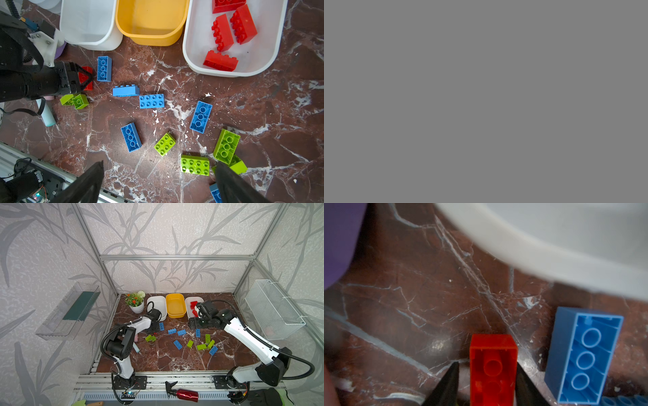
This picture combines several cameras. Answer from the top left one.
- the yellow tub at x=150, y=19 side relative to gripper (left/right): Left.
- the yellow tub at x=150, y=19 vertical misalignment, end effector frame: 14 cm up.
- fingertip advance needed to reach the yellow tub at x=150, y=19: 31 cm.
